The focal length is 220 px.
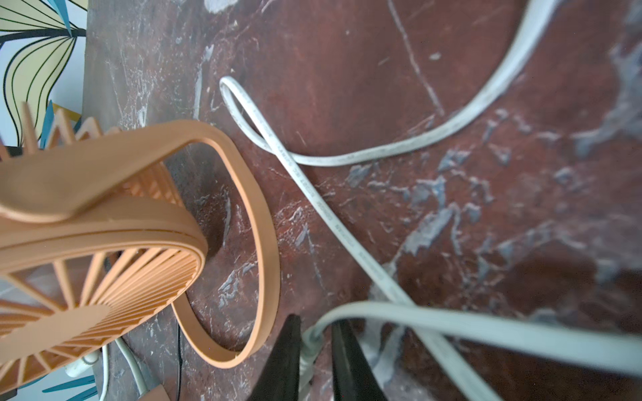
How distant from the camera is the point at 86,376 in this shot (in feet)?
1.875

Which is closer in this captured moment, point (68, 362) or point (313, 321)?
point (313, 321)

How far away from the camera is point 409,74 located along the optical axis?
78mm

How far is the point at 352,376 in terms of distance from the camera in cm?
6.5

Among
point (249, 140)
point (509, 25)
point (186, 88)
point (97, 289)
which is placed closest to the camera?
point (509, 25)

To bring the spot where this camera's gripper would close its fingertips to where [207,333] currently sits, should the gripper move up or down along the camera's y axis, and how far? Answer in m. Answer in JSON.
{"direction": "down", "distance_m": 0.051}

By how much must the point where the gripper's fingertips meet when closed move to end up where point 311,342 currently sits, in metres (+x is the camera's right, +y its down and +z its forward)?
(-0.003, 0.014, 0.012)

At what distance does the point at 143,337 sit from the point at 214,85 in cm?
30.7

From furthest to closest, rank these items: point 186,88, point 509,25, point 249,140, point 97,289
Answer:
point 186,88 > point 249,140 > point 97,289 > point 509,25

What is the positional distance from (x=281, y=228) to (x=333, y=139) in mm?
52

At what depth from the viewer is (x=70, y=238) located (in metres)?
0.067

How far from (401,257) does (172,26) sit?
0.744 ft

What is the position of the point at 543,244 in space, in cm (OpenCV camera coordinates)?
(6.2, 1.2, 6.1)

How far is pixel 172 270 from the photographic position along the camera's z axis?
0.118 m

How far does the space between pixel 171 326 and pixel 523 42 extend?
30.5 centimetres

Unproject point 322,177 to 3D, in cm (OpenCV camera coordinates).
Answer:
(0.3, -0.9, 10.2)

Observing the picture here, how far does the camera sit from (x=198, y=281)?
0.183 metres

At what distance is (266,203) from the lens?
0.126 m

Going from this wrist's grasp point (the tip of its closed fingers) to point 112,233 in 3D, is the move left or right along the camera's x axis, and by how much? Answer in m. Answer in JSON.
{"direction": "left", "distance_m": 0.069}

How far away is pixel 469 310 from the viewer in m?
0.072

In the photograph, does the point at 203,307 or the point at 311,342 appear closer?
the point at 311,342

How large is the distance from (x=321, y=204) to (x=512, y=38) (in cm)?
7.8

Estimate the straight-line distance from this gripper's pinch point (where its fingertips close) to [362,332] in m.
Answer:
0.020

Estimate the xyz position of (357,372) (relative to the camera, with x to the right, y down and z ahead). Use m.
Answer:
(0.012, 0.048, 0.066)

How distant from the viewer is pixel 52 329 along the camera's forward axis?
9.5 centimetres

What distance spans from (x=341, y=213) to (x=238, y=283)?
0.093 metres

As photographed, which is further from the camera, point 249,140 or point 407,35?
point 249,140
